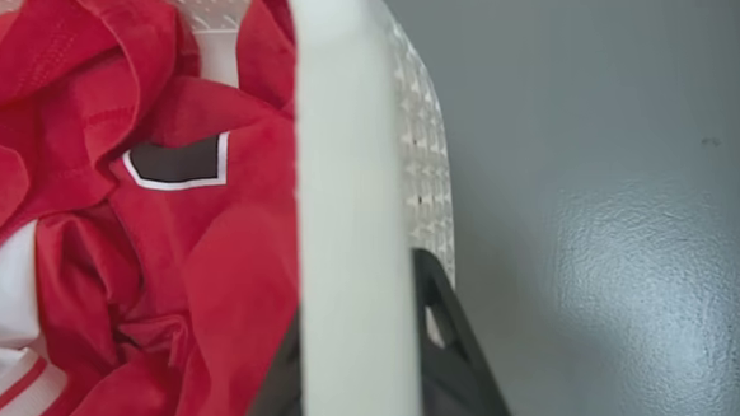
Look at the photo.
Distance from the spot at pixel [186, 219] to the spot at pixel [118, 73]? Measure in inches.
Around 2.0 inches.
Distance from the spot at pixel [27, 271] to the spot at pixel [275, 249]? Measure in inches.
Around 3.7 inches.
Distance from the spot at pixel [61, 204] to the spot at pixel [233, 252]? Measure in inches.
Around 3.1 inches.
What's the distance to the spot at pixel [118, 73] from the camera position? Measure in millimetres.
Around 187 millimetres.
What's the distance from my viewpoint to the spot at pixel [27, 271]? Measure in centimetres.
Around 18.8 centimetres.
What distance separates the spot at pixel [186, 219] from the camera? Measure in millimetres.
Around 180 millimetres.
